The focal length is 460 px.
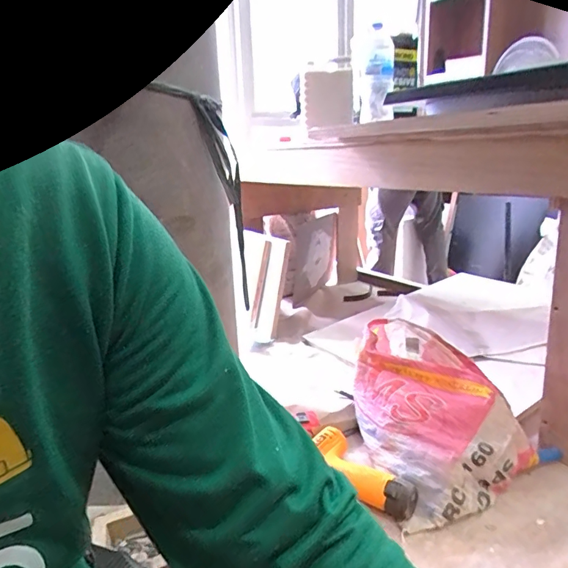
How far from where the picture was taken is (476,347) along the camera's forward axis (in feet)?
3.74

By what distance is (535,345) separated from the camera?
104.3cm

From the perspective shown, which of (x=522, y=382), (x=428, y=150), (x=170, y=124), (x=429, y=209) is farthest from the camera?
(x=429, y=209)

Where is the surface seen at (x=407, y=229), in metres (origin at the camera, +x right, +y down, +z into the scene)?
(0.650, -0.289, 2.433)

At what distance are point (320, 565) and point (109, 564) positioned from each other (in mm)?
244

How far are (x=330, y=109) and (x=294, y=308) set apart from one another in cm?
64.5

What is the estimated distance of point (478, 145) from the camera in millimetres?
792

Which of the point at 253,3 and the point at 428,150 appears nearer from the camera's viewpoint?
the point at 428,150

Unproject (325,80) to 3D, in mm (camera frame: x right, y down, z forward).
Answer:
(113, -558, 1267)

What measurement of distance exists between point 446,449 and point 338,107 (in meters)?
0.91

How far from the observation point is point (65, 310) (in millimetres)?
232

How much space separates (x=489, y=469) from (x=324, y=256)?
3.758 ft

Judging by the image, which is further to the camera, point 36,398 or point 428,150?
point 428,150

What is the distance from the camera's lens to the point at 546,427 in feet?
2.62

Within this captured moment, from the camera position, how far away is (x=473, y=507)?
674mm

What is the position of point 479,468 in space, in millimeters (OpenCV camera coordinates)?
(291, 273, 684)

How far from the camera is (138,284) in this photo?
0.849 feet

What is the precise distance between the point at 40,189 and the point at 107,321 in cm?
7.5

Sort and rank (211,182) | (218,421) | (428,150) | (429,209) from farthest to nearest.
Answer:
(429,209)
(428,150)
(211,182)
(218,421)

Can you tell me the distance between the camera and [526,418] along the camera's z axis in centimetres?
84.3

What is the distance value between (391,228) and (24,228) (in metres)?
2.11

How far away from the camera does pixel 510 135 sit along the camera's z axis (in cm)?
74.4

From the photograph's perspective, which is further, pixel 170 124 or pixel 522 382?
pixel 522 382
